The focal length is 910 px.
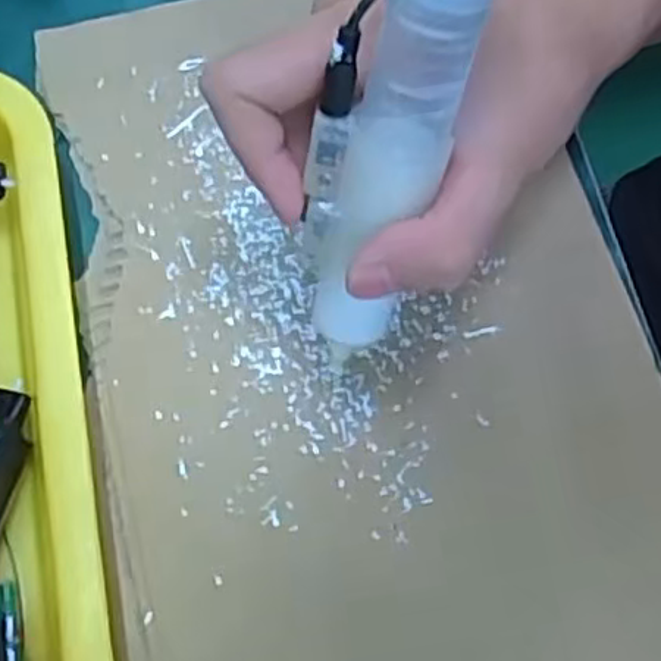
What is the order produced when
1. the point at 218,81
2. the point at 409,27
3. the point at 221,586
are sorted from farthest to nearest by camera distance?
the point at 221,586, the point at 218,81, the point at 409,27

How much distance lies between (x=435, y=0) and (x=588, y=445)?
0.19m

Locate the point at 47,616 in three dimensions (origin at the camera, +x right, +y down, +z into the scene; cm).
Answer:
(-9.1, 9.1, 31.6)

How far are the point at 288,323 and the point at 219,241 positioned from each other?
0.136 feet

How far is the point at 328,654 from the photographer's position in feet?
1.03

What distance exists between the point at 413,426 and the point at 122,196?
140 mm

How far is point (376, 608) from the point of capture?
0.32 meters

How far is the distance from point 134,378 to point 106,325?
0.074 ft

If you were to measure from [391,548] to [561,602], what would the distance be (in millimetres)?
60

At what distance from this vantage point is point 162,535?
1.051 ft

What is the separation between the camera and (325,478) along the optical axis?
0.33 meters

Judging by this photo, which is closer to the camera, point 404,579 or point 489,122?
point 489,122

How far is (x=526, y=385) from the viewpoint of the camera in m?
0.34

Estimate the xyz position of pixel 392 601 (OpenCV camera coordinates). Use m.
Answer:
(0.021, 0.089, 0.321)

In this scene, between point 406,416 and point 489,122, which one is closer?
point 489,122

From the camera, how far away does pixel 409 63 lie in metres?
0.22

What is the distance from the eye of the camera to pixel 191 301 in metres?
0.34

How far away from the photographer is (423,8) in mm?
207

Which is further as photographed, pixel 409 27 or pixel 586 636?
pixel 586 636

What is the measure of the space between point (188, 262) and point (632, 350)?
16.9 cm

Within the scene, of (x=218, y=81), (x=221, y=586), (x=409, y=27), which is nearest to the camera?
(x=409, y=27)

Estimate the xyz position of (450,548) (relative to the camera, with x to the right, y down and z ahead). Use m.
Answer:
(0.041, 0.073, 0.324)

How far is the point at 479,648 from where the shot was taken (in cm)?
31.9
